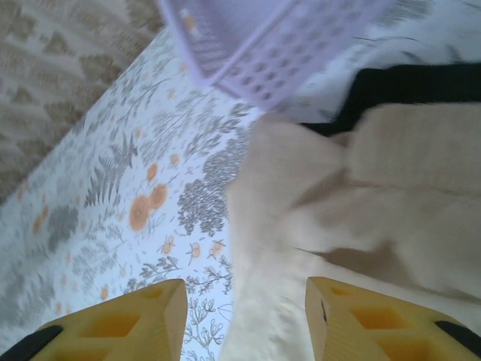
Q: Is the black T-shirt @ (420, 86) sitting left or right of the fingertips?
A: right
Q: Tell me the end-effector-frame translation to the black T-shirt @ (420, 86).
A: Right: 11.4 centimetres / up: 4.7 centimetres / forward: 12.3 centimetres.
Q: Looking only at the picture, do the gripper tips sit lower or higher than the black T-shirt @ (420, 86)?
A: Lower.
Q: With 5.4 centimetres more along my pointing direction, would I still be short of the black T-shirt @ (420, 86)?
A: Yes.
